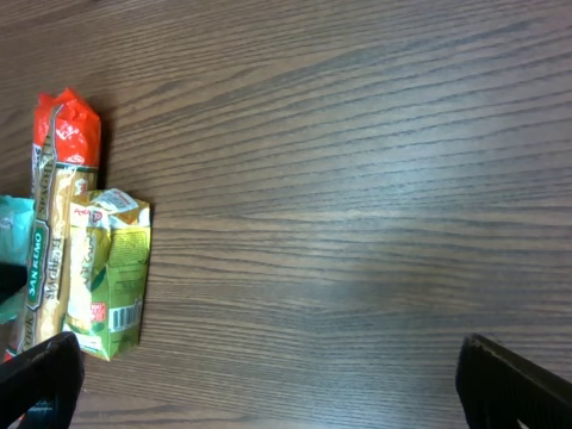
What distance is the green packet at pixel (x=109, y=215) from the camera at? Roughly 12.2 inches.
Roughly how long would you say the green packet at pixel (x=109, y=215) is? 5.4 inches, roughly.
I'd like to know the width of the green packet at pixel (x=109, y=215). Looks like 2.4 inches.
